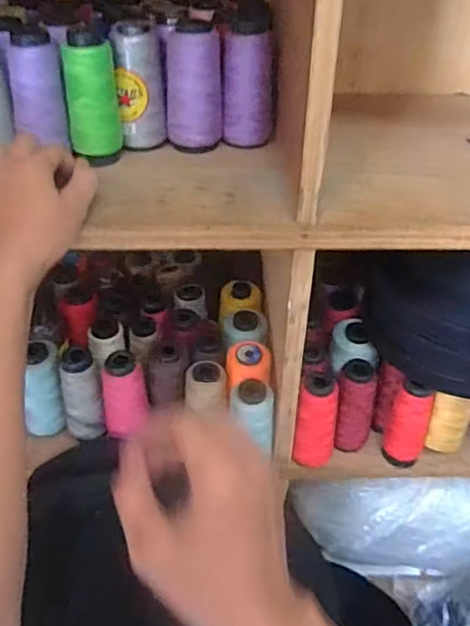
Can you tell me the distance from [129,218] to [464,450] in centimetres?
45.7

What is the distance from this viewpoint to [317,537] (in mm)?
812

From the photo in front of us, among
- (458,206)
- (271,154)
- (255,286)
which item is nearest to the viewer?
(458,206)

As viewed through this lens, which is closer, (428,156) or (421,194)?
(421,194)

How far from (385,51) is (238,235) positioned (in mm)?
375

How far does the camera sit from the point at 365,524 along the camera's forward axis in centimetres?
77.5

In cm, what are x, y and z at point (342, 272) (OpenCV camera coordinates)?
(13.2, -5.5, 69.6)

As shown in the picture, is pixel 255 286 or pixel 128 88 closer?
pixel 128 88

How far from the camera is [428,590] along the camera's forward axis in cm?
83.0

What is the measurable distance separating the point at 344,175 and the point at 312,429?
0.881 ft

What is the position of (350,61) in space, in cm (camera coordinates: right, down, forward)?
(14.1, -30.8, 65.5)

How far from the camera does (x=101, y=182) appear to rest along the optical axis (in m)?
0.472

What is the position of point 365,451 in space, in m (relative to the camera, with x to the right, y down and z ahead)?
(0.146, 0.150, 0.662)

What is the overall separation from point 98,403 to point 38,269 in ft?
0.889

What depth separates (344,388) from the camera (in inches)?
23.23

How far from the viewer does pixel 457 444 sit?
643 millimetres

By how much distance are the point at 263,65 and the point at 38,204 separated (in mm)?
251

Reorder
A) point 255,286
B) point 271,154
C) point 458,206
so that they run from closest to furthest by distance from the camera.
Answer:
point 458,206 < point 271,154 < point 255,286

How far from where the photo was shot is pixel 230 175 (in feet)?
1.631

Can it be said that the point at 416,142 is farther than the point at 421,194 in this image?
Yes

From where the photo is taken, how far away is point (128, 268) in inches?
28.83

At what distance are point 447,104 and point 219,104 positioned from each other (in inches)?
12.05

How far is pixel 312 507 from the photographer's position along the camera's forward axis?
2.636 ft
